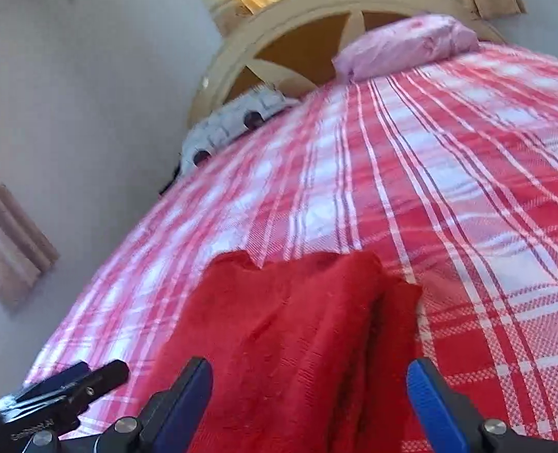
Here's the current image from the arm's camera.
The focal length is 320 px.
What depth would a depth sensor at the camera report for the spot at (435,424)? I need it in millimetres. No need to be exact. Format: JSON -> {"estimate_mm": 70}
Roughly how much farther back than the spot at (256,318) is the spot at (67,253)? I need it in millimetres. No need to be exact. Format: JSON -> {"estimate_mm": 1240}
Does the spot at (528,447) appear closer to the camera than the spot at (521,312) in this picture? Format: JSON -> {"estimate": true}
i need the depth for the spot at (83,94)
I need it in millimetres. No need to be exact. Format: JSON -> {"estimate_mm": 1837}
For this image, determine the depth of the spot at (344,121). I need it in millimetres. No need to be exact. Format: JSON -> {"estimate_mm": 718}
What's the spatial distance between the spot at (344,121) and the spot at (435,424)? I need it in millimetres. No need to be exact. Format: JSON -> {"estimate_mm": 727}
